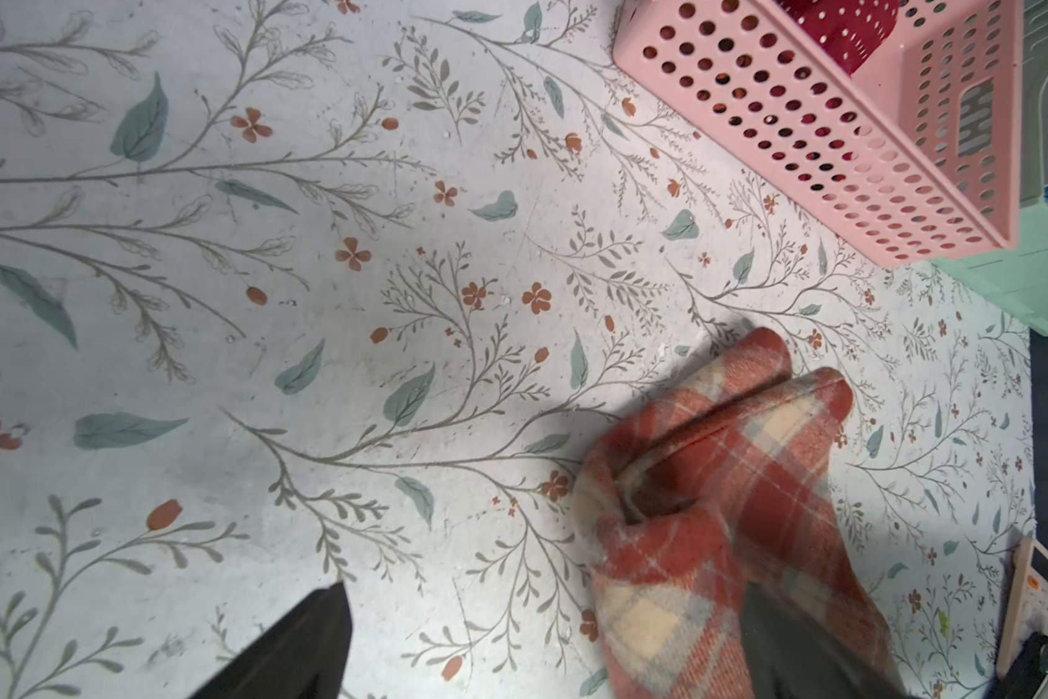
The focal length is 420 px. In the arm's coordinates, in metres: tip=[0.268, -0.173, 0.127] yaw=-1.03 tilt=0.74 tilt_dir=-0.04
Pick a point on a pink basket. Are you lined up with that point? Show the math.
Pink basket: at (869, 143)
Where the gripper would land if lowered vertically: (432, 516)
Gap right in the image ≈ 0.253 m
Gap up in the image ≈ 0.206 m
Image right, in the arm's axes = (cos(yaw), sin(yaw)) = (cos(-1.03), sin(-1.03)) = (0.515, -0.857)
Image up, in the arm's axes = (-sin(yaw), cos(yaw)) = (0.857, 0.515)
Move = gap right · image right + gap up · image up = 0.253 · (0.515, -0.857) + 0.206 · (0.857, 0.515) = (0.307, -0.111) m
Target = tip + move = (0.268, -0.173) + (0.307, -0.111) = (0.575, -0.284) m
Length of the move = √(0.307² + (-0.111)²) = 0.326 m
Lined up (within 0.02 m)? 0.326 ≥ 0.02, so no
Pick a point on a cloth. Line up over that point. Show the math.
Cloth: at (683, 471)
Where the gripper would land if lowered vertically: (432, 516)
Gap right in the image ≈ 0.139 m
Gap up in the image ≈ 0.014 m
Image right, in the arm's axes = (cos(yaw), sin(yaw)) = (cos(-1.03), sin(-1.03)) = (0.515, -0.857)
Image up, in the arm's axes = (-sin(yaw), cos(yaw)) = (0.857, 0.515)
Move = gap right · image right + gap up · image up = 0.139 · (0.515, -0.857) + 0.014 · (0.857, 0.515) = (0.084, -0.112) m
Target = tip + move = (0.268, -0.173) + (0.084, -0.112) = (0.352, -0.285) m
Length of the move = √(0.084² + (-0.112)²) = 0.140 m
Lined up to begin with (within 0.02 m)? 0.140 ≥ 0.02, so no
